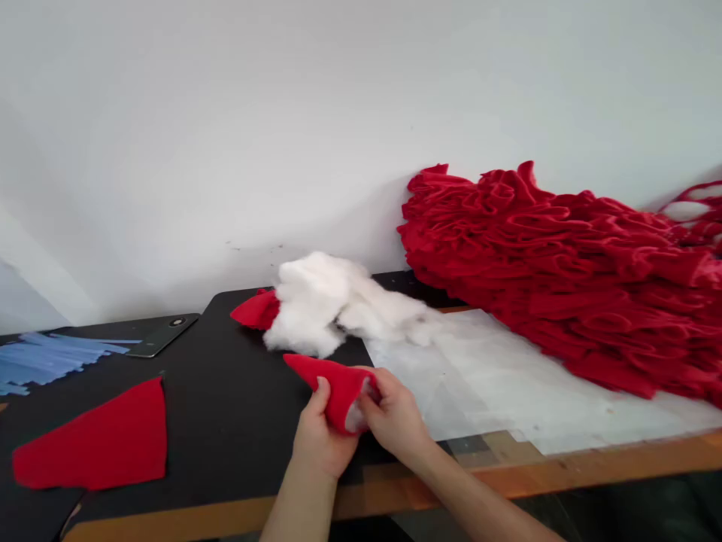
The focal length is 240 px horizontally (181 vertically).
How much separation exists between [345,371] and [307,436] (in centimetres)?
9.2

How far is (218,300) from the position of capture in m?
0.62

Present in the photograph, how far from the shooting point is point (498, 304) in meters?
0.50

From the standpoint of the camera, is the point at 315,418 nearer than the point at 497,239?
Yes

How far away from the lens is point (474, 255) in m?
0.47

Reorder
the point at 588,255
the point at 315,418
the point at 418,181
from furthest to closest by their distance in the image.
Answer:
the point at 418,181 → the point at 588,255 → the point at 315,418

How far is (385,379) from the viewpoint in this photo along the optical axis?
29.7 cm

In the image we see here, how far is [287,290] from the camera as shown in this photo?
429 millimetres

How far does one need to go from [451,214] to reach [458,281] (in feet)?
0.62

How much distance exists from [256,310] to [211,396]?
0.25m

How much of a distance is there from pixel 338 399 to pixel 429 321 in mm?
288

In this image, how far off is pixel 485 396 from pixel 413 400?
155 mm

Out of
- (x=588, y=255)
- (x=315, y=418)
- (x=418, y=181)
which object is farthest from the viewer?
(x=418, y=181)

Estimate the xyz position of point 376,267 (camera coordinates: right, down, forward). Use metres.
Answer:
(0.044, -0.015, 0.751)

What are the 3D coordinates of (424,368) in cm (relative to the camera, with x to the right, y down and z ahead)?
(10.1, 21.6, 41.9)

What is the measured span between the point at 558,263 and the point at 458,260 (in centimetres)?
15.0

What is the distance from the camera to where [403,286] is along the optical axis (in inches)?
27.78

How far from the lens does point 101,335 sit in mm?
483

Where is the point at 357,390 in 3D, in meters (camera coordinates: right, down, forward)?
(-0.005, 0.179, 0.269)

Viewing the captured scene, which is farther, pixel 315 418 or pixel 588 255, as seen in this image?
pixel 588 255

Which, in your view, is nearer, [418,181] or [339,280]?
[339,280]

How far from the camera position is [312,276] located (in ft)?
1.37

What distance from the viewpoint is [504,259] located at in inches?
17.13
